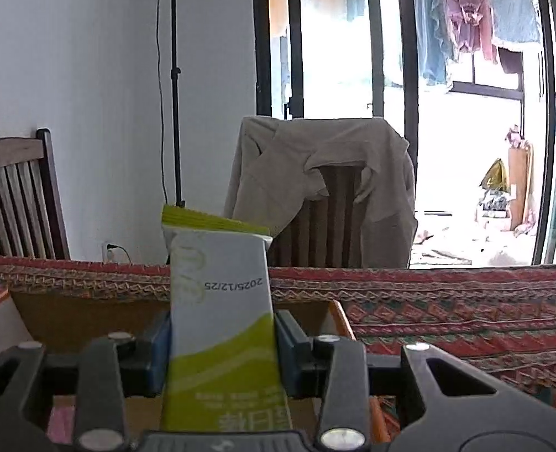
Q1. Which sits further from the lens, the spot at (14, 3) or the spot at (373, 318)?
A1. The more distant is the spot at (14, 3).

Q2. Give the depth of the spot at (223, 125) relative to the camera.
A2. Roughly 1841 mm.

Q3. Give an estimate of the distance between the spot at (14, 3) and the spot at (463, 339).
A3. Somewhere around 1262 mm.

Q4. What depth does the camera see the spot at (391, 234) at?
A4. Depth: 1113 mm.

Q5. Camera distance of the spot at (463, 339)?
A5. The depth is 418 mm.

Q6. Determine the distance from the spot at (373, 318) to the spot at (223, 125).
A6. Straight line: 1524 mm.

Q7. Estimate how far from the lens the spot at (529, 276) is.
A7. Maybe 581 mm.

